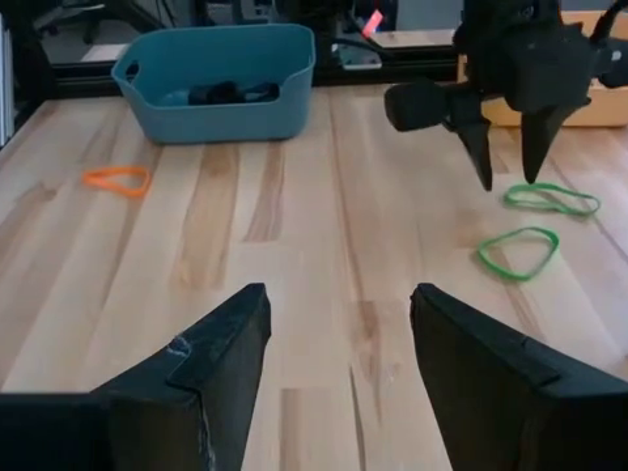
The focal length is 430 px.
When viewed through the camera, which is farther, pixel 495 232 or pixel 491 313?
pixel 495 232

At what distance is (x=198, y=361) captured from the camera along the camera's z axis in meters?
0.066

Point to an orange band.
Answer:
(115,179)

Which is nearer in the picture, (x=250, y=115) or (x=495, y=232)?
(x=495, y=232)

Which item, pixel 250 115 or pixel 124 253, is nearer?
pixel 124 253

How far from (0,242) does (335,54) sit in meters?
0.431

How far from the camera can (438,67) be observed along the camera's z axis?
1.799 feet

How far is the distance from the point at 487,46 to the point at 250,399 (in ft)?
0.998

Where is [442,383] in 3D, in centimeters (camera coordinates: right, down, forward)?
(2.7, 3.1, 8.9)

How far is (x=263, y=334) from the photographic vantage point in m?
0.101

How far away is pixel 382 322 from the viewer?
0.965 ft

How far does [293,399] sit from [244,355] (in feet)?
0.631

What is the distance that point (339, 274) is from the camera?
32.6 cm

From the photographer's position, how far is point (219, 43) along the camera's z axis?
505 millimetres

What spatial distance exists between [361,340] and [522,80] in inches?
7.73

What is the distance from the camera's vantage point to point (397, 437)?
0.239 m

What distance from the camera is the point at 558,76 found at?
0.265 m

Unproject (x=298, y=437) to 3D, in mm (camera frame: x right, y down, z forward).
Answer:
(-9, 114, 240)
